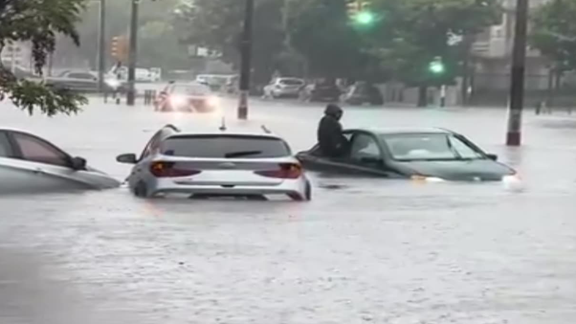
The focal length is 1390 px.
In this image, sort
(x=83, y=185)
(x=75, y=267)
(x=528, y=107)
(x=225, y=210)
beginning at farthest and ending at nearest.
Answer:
1. (x=528, y=107)
2. (x=83, y=185)
3. (x=225, y=210)
4. (x=75, y=267)

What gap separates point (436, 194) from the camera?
20529mm

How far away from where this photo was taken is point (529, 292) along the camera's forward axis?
11224 millimetres

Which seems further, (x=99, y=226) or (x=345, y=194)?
(x=345, y=194)

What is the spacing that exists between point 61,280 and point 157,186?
6.40 m

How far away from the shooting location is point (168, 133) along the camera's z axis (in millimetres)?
18533

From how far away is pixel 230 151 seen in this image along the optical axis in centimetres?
1783

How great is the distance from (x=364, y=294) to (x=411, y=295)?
1.21 ft

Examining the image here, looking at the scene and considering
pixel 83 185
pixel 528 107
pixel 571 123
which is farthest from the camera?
pixel 528 107

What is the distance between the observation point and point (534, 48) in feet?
245

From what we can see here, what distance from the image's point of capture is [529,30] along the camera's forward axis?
74.2m

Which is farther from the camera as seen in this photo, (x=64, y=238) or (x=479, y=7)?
(x=479, y=7)

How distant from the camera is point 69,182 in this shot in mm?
20270

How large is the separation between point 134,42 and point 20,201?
4510 cm

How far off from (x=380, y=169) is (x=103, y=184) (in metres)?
4.69

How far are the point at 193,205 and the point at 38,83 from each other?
11.9 ft

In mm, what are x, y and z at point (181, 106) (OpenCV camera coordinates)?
(-4474, -2352, 58599)

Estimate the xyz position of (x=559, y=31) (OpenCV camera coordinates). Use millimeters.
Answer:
(14117, -6778, 72602)

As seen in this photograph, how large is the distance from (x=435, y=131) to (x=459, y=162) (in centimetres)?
93

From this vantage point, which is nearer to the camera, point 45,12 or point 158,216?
point 45,12

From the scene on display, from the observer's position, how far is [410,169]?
22.4m

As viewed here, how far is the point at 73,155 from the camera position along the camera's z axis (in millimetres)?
29662

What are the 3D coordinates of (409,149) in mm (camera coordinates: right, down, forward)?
(2014, -215, 23153)
